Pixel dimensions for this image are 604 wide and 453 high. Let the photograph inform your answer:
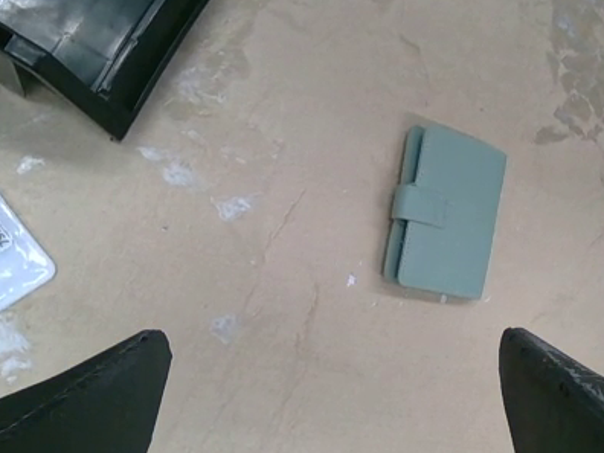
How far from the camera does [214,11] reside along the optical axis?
352 millimetres

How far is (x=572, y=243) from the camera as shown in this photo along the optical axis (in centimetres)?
44.3

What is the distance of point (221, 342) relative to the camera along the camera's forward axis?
0.35 metres

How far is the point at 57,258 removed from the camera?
32.2cm

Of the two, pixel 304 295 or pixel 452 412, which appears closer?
pixel 304 295

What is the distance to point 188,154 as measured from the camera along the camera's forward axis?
34.5 cm

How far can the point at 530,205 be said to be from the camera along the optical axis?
0.43m

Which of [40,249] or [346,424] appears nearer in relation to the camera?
[40,249]

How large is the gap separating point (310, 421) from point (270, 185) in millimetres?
148

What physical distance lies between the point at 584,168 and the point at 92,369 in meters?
0.43

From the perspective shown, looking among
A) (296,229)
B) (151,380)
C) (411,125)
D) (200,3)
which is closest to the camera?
(151,380)

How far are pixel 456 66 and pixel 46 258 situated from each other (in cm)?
28.6

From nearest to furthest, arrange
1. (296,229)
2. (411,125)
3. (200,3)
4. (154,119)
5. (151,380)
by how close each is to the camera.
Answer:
1. (151,380)
2. (200,3)
3. (154,119)
4. (296,229)
5. (411,125)

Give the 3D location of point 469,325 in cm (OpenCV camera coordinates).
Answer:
(11.8, 7.0, 40.9)

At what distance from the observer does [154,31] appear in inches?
11.79

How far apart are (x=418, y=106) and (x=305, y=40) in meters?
0.09

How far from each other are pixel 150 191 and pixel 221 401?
0.13 meters

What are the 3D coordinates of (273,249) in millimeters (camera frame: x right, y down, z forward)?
(-16, 14, 362)

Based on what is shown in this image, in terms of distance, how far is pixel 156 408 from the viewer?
0.472 ft

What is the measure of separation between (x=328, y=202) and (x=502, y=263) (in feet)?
0.47

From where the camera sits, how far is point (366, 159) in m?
0.38

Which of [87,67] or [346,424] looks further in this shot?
[346,424]

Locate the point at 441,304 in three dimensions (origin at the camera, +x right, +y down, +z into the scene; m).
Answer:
(0.096, 0.054, 0.401)
